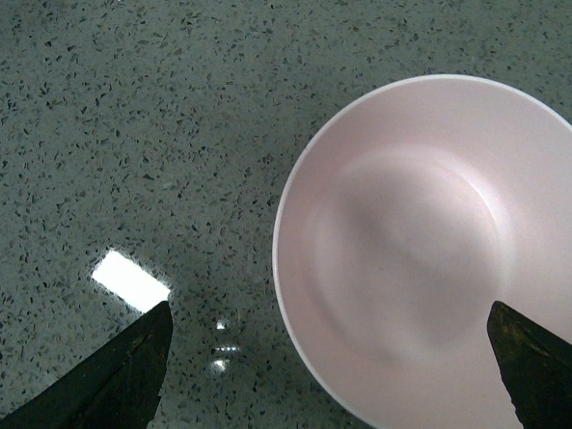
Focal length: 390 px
Distance the end effector must still advance to come level with the bowl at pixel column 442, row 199? Reply in plain English. Still 7.4 cm.
How far does the bowl sit to either side of the jaws? Reply in plain English. Maybe 5.7 cm to the right.
